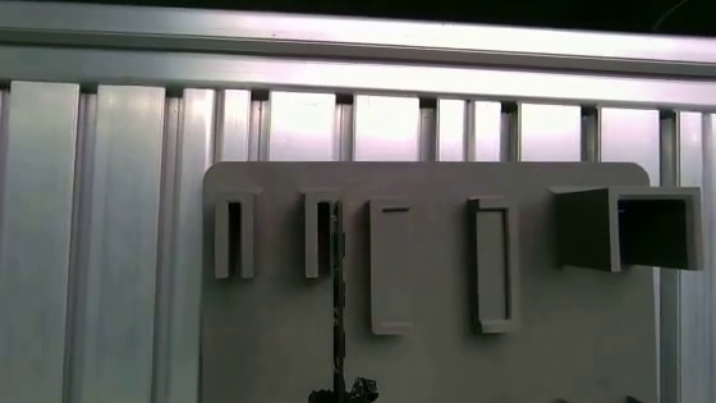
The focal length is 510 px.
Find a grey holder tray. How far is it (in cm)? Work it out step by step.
Location: (501, 325)
Edge pixels: (203, 328), (654, 330)
Size in the image = sqrt((654 - 203)**2 + (330 - 328)**2) = 451 px
Real size ~ 20.6 cm
Distance = focal length * real size / size in the image = 510 * 20.6 / 451 = 23.3 cm
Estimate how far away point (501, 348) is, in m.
0.23
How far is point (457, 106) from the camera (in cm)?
23.9
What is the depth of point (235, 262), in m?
0.20
